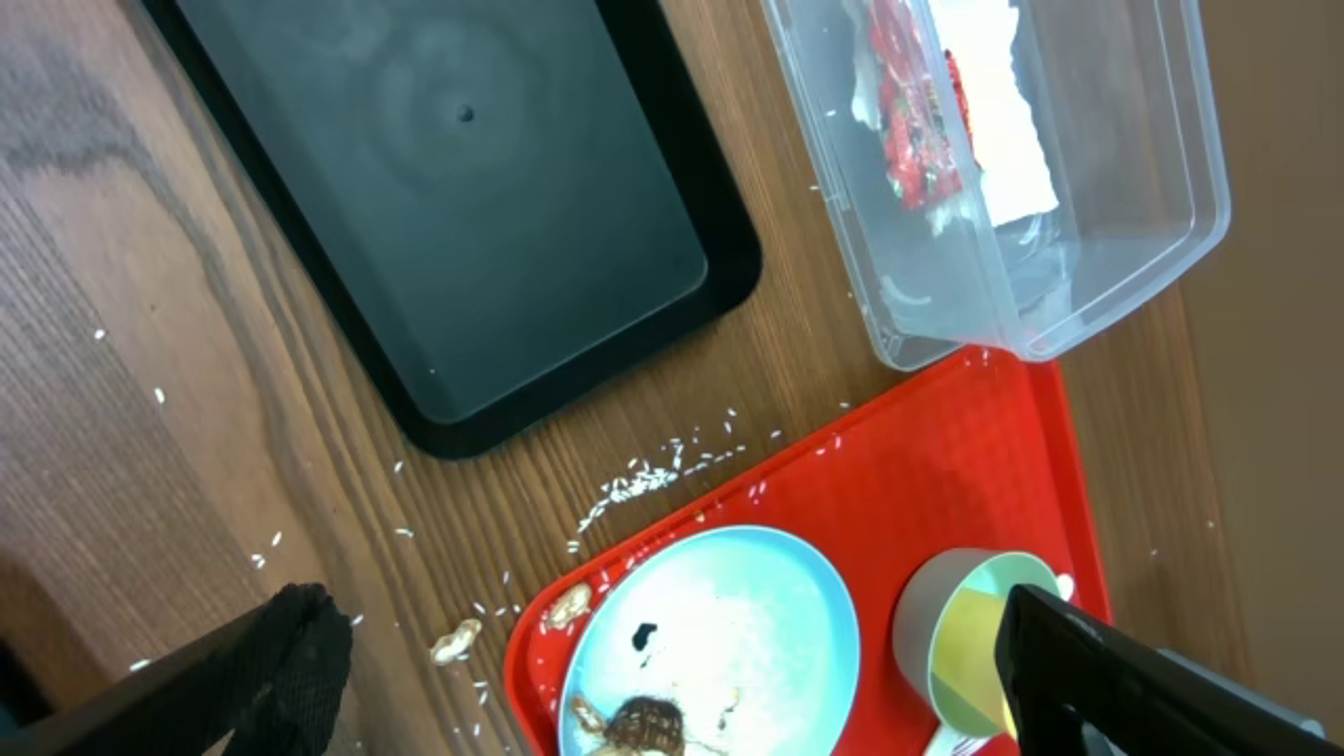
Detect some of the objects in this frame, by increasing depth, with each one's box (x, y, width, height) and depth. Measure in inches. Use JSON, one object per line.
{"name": "black baking tray", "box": [143, 0, 619, 458], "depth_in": 12.8}
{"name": "brown food scrap", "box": [569, 695, 38, 40], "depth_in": 13.9}
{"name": "red plastic wrapper", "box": [869, 0, 101, 210], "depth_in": 14.1}
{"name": "light blue plate", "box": [559, 527, 302, 229], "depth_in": 15.5}
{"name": "yellow and white mug", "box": [892, 548, 166, 189], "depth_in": 16.3}
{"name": "clear plastic container", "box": [762, 0, 469, 370], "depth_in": 17.0}
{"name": "red tray", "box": [504, 349, 607, 405], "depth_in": 18.2}

